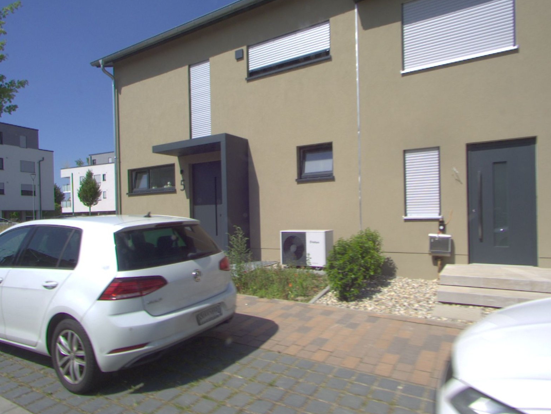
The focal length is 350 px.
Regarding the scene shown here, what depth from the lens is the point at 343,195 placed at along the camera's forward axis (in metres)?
7.74

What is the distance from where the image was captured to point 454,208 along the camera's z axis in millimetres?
6592

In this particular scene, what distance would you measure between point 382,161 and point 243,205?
3.57 meters

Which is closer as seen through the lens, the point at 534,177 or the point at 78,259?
the point at 78,259

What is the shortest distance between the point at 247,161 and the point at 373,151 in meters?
3.22

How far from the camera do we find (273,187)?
872cm

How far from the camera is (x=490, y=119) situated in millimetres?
6314

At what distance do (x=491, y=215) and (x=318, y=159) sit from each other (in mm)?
3788

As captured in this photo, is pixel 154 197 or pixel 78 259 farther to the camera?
pixel 154 197

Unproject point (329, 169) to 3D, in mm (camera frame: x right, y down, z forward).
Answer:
(1257, -838, 8158)

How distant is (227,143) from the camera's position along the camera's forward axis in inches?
330

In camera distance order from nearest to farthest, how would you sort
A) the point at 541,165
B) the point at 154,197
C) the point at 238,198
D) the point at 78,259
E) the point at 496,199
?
the point at 78,259 → the point at 541,165 → the point at 496,199 → the point at 238,198 → the point at 154,197

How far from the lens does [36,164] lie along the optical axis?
45.6m

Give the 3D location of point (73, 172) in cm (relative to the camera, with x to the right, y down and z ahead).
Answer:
(-3669, -594, 6391)

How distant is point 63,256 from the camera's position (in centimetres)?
326

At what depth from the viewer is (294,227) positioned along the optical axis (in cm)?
841

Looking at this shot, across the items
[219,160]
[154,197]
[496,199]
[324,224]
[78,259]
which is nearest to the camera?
[78,259]

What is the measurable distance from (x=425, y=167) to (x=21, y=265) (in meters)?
6.64

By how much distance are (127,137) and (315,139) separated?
693cm

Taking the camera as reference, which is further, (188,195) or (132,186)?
(132,186)

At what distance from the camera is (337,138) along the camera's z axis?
25.7 ft

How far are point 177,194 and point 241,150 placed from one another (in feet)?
9.20

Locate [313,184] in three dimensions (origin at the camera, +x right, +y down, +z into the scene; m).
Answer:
(0.89, -0.51, 8.16)
